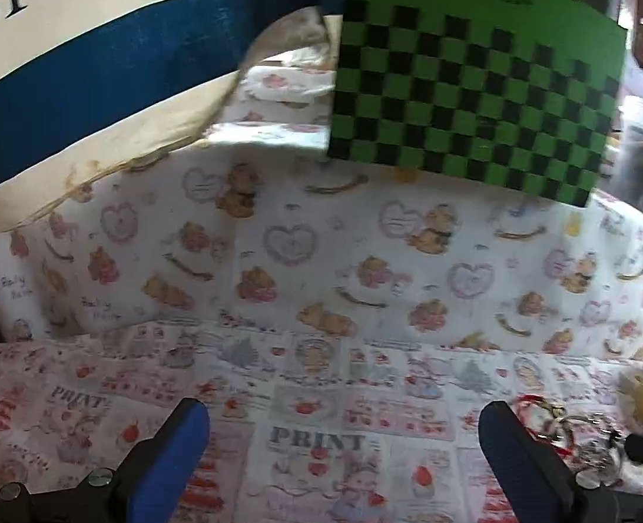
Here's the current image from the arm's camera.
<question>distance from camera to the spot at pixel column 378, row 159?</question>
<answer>19.4 centimeters</answer>
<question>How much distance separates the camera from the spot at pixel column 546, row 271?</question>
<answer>23.7 centimeters</answer>
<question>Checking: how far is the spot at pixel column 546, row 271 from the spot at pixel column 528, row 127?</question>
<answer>11.9 centimeters</answer>
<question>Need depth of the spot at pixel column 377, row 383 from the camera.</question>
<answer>22.9 centimeters</answer>
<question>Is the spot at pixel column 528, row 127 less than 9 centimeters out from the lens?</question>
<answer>no</answer>
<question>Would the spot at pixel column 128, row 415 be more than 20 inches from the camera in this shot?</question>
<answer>no</answer>
